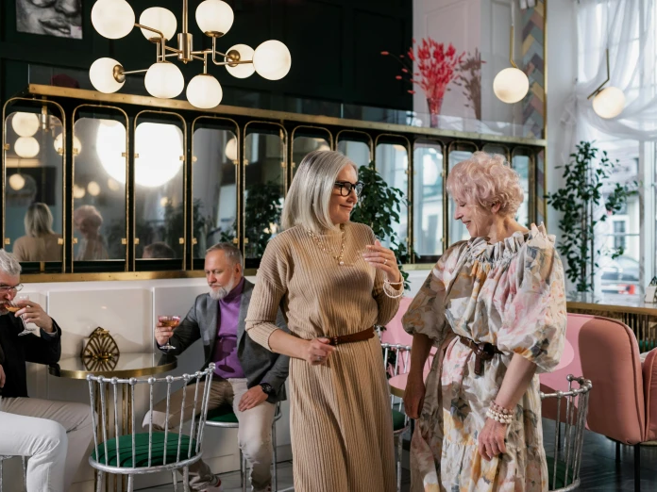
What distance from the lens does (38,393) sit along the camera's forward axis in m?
4.01

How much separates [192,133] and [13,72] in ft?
6.26

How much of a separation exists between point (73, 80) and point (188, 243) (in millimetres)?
1256

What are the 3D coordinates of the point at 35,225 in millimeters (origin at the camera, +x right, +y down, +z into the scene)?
(-1777, -123, 4466)

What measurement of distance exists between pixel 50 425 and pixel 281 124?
2803mm

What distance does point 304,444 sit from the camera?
7.82 ft

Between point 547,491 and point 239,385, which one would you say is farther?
point 239,385

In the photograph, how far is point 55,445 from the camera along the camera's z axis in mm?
3240

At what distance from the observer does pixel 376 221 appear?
5386mm

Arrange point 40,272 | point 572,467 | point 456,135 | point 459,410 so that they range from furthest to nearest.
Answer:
point 456,135, point 40,272, point 572,467, point 459,410

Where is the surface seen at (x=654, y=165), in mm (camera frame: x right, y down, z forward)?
(3093, -765, 7034)

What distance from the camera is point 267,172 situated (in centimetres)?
528

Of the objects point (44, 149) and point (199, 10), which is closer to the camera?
point (199, 10)

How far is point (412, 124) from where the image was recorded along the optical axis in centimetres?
603

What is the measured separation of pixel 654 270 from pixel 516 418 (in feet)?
18.3

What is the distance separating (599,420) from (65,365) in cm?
275

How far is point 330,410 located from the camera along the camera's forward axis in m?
2.38

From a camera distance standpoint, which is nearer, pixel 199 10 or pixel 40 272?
pixel 199 10

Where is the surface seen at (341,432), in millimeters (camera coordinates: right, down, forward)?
(41, 597, 2368)

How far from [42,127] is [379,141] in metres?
2.61

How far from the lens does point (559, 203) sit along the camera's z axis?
708 centimetres

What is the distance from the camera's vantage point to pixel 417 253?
20.3 ft

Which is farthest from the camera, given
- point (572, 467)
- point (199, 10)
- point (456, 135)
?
point (456, 135)
